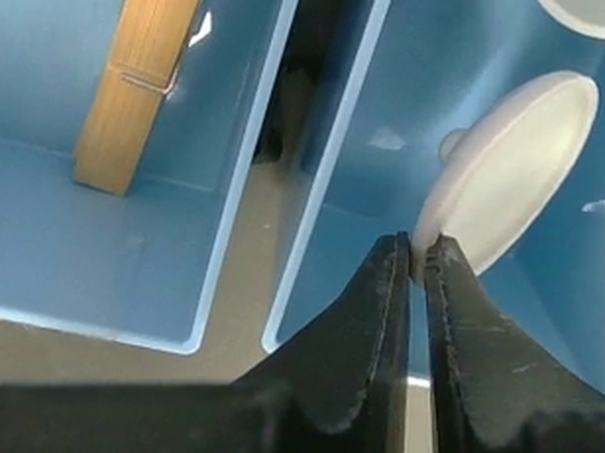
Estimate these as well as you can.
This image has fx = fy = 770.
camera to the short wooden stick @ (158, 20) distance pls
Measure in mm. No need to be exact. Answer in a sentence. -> It's about 151 millimeters away.
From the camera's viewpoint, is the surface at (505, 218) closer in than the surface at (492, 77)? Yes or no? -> yes
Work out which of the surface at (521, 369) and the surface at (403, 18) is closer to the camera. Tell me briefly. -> Looks like the surface at (521, 369).
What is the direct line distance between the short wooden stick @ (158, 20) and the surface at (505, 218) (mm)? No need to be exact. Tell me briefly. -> Just about 79 millimeters.
